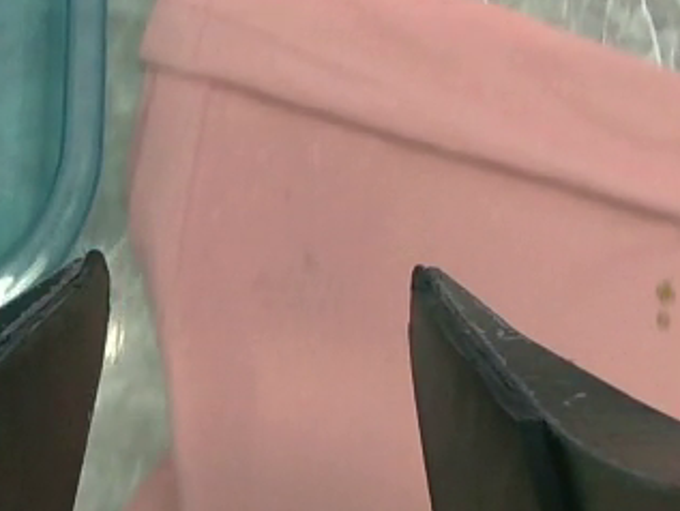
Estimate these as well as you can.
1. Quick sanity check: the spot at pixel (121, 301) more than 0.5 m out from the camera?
Nope
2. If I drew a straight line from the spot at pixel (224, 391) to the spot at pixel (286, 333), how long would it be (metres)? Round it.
0.04 m
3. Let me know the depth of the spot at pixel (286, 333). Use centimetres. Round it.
38 cm
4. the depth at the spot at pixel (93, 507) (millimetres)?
345 mm
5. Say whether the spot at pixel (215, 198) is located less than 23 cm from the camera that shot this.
Nope
